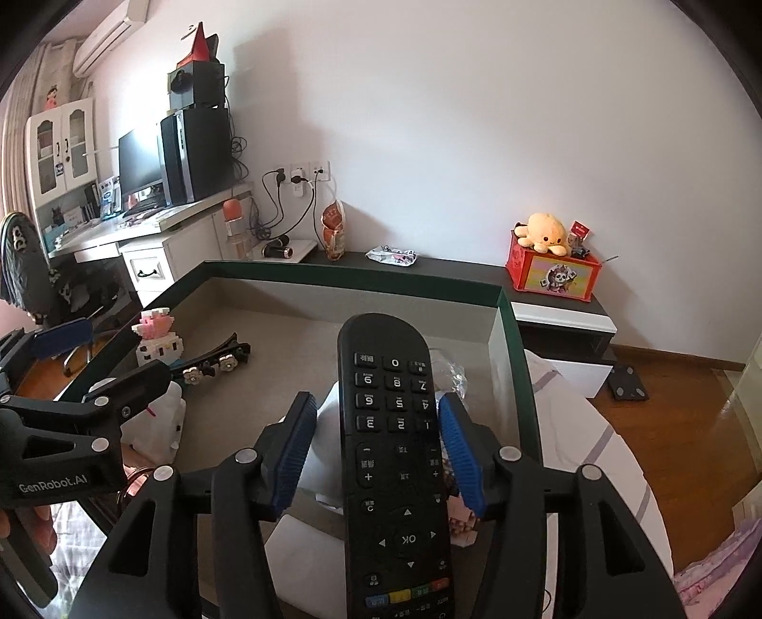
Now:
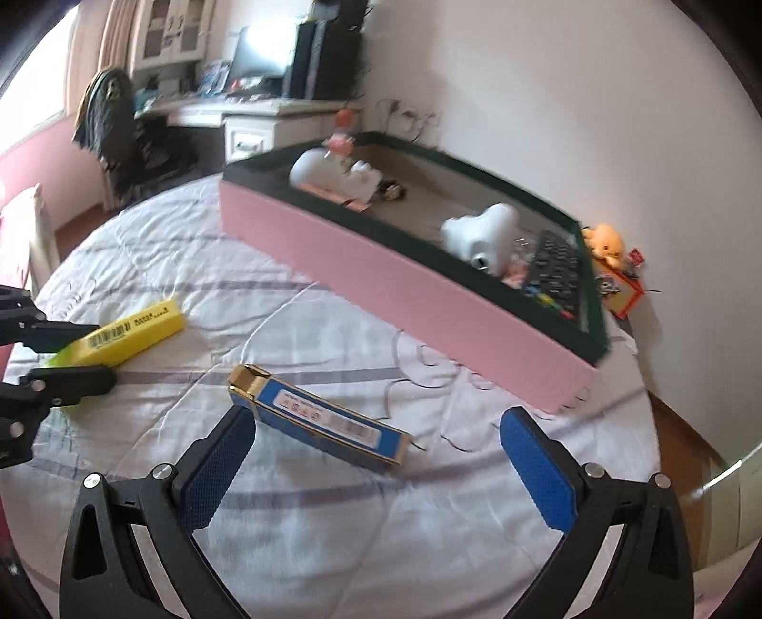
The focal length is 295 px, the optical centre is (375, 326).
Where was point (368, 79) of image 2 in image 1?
[248, 155]
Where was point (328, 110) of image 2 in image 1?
[214, 205]
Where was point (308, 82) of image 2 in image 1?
[185, 182]
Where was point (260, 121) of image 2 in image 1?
[150, 242]
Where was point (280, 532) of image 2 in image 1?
out of view
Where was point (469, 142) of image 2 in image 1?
[367, 185]
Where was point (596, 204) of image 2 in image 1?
[519, 196]
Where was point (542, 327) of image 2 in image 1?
out of view
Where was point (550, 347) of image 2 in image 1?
out of view
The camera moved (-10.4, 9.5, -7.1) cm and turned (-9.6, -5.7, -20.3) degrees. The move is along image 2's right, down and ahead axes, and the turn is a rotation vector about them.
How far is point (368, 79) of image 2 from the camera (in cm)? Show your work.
Match in image 1: (248, 155)
Lens distortion: too large to triangulate
Depth by eye ≈ 98.4 cm
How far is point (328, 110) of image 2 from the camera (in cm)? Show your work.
Match in image 1: (214, 205)
Lens distortion: too large to triangulate
Depth by eye ≈ 93.0 cm
